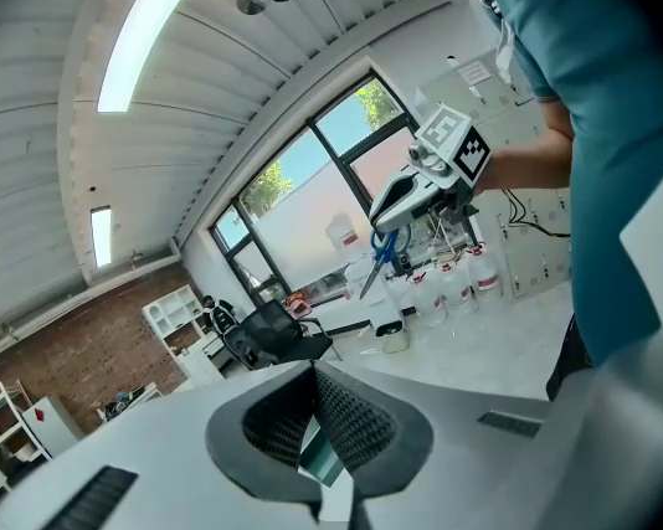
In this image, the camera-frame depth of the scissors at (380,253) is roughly 0.31 m.
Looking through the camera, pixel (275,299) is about 1.97 m away.
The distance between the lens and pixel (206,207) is 2.63 m.
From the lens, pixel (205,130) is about 1.50 m away.
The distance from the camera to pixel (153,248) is 2.76 m.
